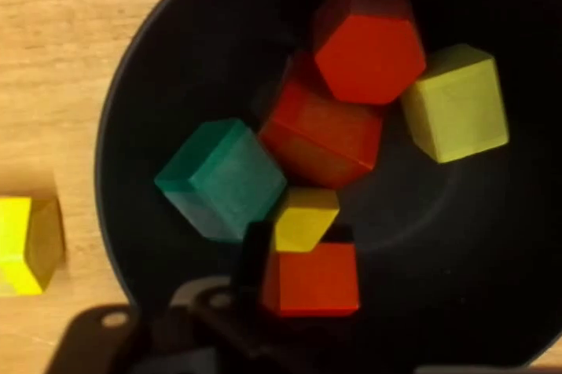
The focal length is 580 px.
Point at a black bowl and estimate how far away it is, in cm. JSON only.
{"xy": [479, 225], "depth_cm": 23.4}
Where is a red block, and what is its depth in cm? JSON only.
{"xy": [367, 42], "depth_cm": 18.5}
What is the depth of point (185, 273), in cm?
20.1
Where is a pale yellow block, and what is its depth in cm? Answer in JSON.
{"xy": [451, 103], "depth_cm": 19.7}
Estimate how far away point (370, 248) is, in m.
0.25
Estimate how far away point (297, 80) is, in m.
0.20
